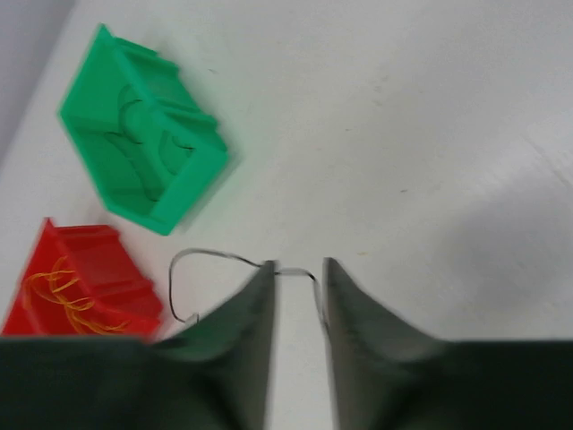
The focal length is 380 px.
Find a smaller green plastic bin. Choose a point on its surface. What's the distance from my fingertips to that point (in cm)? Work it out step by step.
Where the fingertips would meet: at (298, 262), depth: about 14.9 cm
Smaller green plastic bin: at (149, 143), depth: about 45.7 cm
Forward = object depth - fingertip depth = 45.7 - 14.9 = 30.8 cm
Right of the fingertips: about -18.0 cm
Down from the fingertips: about -10.4 cm
Distance = sqrt(forward^2 + right^2 + down^2) = sqrt(30.8^2 + (-18.0)^2 + (-10.4)^2) = 37.2 cm
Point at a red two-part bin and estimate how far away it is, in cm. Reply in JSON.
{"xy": [115, 305], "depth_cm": 41.1}
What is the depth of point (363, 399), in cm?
6.3
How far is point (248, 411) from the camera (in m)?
0.077
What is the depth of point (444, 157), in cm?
28.8
